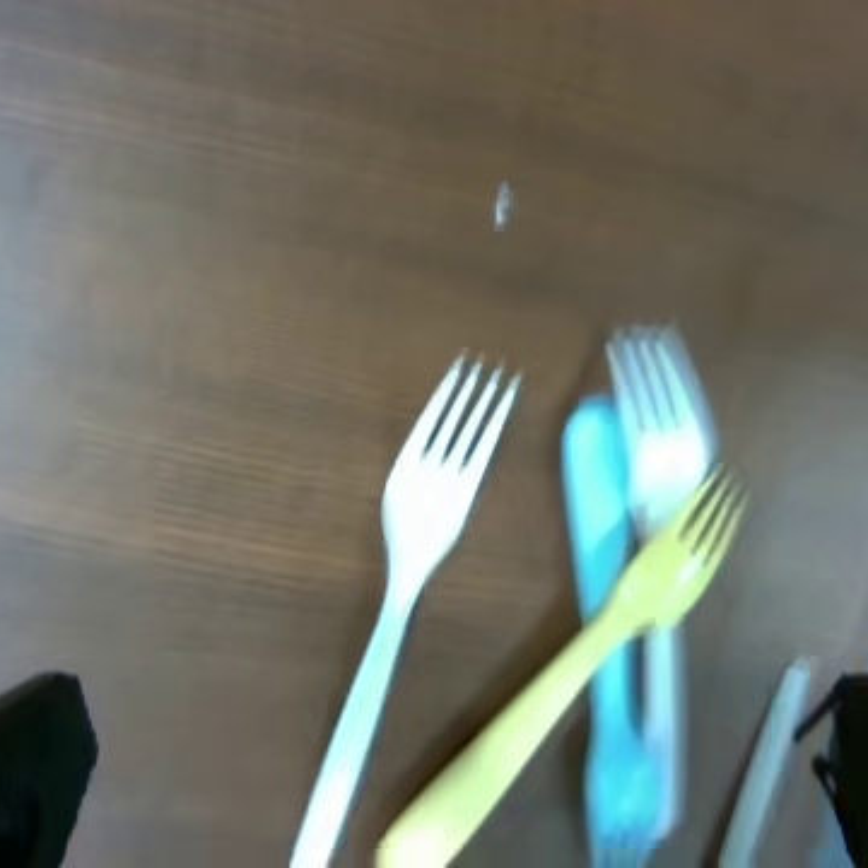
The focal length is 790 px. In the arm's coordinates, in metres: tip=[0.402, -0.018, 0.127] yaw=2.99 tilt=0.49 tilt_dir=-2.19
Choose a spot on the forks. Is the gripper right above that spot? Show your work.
Forks: pixel (413, 522)
Spot straight below the gripper: (348, 537)
Gap right in the picture ≈ 0.018 m
Gap up in the picture ≈ 0.005 m
Picture right, in the arm's axes = (cos(yaw), sin(yaw)) = (cos(2.99), sin(2.99)) = (-0.989, 0.151)
Picture up, in the arm's axes = (-sin(yaw), cos(yaw)) = (-0.151, -0.989)
Move = gap right · picture right + gap up · picture up = 0.018 · (-0.989, 0.151) + 0.005 · (-0.151, -0.989) = (-0.019, -0.002) m
Goal = tip + move = (0.402, -0.018) + (-0.019, -0.002) = (0.383, -0.020) m
Length of the move = √((-0.019)² + (-0.002)²) = 0.019 m
Lined up (within 0.02 m)? 0.019 < 0.02, so yes
